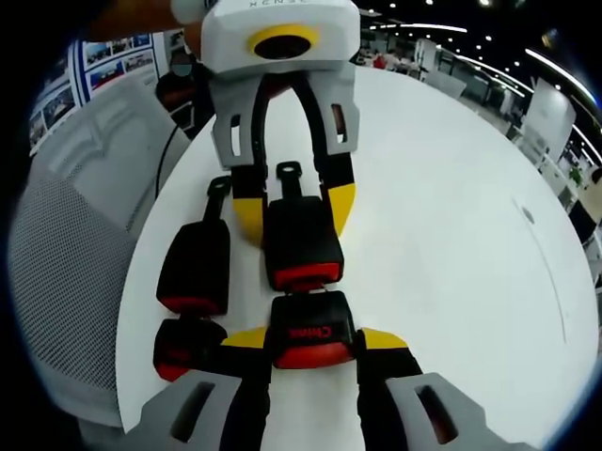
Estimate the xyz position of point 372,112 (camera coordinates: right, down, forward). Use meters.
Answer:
(0.148, -0.270, 0.373)

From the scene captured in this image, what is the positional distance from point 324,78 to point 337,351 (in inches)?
6.72

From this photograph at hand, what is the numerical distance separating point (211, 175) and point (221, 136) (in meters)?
0.137

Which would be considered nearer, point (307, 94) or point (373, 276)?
point (307, 94)

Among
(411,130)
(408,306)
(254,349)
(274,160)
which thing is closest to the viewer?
(254,349)

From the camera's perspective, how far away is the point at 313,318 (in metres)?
0.110

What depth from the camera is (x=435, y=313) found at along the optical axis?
133 mm

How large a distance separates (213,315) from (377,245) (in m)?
0.149

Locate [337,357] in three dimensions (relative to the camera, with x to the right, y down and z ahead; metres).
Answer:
(0.018, 0.074, 0.100)

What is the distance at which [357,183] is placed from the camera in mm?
221

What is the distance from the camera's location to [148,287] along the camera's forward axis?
0.141 meters

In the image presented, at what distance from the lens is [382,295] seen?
14.5 centimetres

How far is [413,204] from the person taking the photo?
0.671ft

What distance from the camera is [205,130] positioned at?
1.065 feet

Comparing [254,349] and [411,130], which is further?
[411,130]

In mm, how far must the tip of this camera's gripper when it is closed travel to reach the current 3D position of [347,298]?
35

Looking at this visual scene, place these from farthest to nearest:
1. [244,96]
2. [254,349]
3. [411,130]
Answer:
[411,130] → [244,96] → [254,349]

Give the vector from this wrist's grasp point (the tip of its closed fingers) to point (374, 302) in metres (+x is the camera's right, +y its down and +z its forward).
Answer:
(0.049, -0.007, 0.017)

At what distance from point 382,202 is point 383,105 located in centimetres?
38.5

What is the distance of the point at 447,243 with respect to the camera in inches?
6.84

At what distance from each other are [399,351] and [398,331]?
6.2cm

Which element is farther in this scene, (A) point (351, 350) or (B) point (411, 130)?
(B) point (411, 130)

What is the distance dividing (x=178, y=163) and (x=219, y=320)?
25.5cm

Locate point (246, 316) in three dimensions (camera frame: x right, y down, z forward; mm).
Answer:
(-45, 63, 135)

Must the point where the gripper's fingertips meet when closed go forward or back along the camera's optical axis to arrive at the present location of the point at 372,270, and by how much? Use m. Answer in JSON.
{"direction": "forward", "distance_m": 0.033}

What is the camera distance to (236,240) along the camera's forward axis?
175 mm

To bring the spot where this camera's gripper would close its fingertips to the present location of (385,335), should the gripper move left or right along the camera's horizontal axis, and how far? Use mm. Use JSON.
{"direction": "right", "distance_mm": 38}
